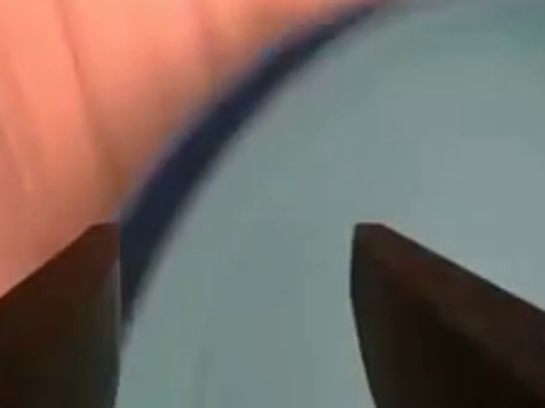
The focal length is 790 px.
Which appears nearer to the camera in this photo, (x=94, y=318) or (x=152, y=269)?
(x=94, y=318)

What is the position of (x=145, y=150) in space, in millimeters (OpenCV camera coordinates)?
(-37, -15, 224)

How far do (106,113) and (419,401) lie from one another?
5.78 inches

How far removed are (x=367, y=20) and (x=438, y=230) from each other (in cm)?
7.7

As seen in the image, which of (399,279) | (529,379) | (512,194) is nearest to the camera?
(529,379)

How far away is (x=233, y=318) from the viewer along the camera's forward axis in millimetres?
235

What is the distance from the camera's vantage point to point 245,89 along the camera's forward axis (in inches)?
8.66

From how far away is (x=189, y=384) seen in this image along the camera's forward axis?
231mm

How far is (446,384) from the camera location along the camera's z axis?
0.278 feet

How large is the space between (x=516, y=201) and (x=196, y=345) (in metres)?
0.125

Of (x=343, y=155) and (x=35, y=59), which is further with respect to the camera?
(x=343, y=155)

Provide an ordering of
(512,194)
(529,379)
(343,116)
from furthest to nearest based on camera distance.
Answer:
(512,194) > (343,116) > (529,379)

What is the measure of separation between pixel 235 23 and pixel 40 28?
59mm

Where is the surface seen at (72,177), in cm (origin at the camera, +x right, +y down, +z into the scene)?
(-5.5, -0.7, 21.4)

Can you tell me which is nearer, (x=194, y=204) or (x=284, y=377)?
(x=194, y=204)

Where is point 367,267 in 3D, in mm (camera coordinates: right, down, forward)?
(12, 8, 104)

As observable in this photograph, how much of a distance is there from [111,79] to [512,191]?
0.475 ft

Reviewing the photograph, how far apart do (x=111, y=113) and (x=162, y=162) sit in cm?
2.0

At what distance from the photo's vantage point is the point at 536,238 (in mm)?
292

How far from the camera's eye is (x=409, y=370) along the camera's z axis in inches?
3.67

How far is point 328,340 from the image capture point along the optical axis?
256mm

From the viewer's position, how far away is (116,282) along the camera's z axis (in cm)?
9.5

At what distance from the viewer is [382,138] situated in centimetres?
24.8
